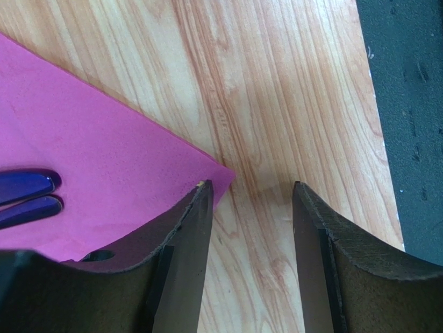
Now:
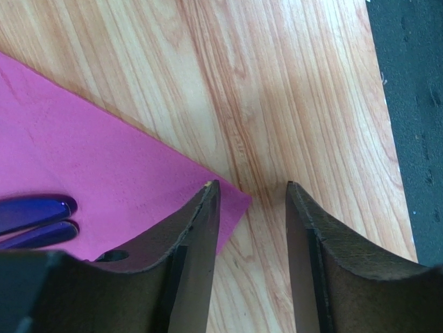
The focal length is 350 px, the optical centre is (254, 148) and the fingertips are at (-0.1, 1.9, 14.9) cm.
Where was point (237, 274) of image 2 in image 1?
[222, 251]
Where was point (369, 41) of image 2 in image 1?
[353, 11]
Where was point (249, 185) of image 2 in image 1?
[233, 160]
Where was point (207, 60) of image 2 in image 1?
[190, 31]
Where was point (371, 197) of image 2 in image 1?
[356, 172]
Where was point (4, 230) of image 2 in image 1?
out of view
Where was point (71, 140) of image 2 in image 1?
[54, 113]
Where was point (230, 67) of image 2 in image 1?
[212, 38]
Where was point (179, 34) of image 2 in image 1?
[161, 4]
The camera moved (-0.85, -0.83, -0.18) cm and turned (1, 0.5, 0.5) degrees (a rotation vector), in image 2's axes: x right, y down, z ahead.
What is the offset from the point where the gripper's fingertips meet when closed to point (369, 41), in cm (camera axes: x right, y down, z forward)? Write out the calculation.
Same point in image 1: (353, 11)
Lens distortion: small
Corrected for the turn = (353, 11) rotated by (-1, -0.5, -0.5) degrees = (348, 17)
Disparity in y = 17 - 41 = -24 px
Pixels from centre = 17 - 148 = -131 px
Depth = (focal length × move down - pixels from centre × move ahead) / disparity = (350 × (-0.83) - (-131) × (-0.18)) / (-24) = (-290.5 - 23.58) / (-24) = -314.08 / (-24) = 13.1 cm
Right of the camera = (x - centre x) × depth / focal length = (369 - 254) × 13.1 / 350 = 4.3 cm
Down from the camera = (y - centre y) × depth / focal length = (41 - 148) × 13.1 / 350 = -4.0 cm
From the fingertips = (right, down, depth) - fingertips = (4.3, -4.0, 13.1) - (-0.1, 1.9, 14.9) = (4.4, -5.9, -1.8) cm
Would the fingertips close on that exact spot? no
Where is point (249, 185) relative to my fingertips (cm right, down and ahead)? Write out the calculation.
Same point in image 1: (233, 160)
Lens distortion: small
Corrected for the turn = (233, 160) rotated by (-1, -0.5, -0.5) degrees = (230, 166)
Disparity in x = 230 - 249 = -19 px
Pixels from centre = 230 - 254 = -24 px
Depth = (focal length × move right - pixels from centre × move ahead) / disparity = (350 × (-0.85) - (-24) × (-0.18)) / (-19) = (-297.5 - 4.32) / (-19) = -301.82 / (-19) = 15.9 cm
Right of the camera = (x - centre x) × depth / focal length = (249 - 254) × 15.9 / 350 = -0.2 cm
Down from the camera = (y - centre y) × depth / focal length = (185 - 148) × 15.9 / 350 = 1.7 cm
From the fingertips = (right, down, depth) - fingertips = (-0.2, 1.7, 15.9) - (-0.1, 1.9, 14.9) = (-0.1, -0.2, 1.0) cm
Would the fingertips close on that exact spot? maybe
